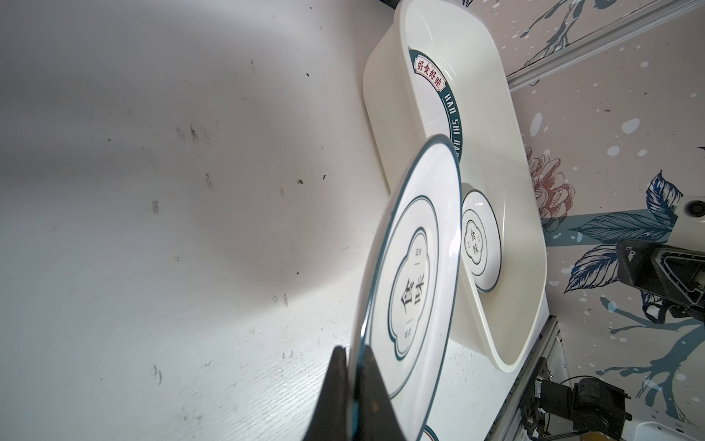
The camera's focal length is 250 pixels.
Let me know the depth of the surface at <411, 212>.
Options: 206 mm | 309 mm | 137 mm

137 mm

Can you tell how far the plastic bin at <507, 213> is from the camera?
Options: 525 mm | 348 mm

525 mm

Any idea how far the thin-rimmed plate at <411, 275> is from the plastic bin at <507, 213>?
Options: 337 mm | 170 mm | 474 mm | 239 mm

474 mm

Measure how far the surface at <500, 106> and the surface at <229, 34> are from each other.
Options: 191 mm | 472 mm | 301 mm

472 mm

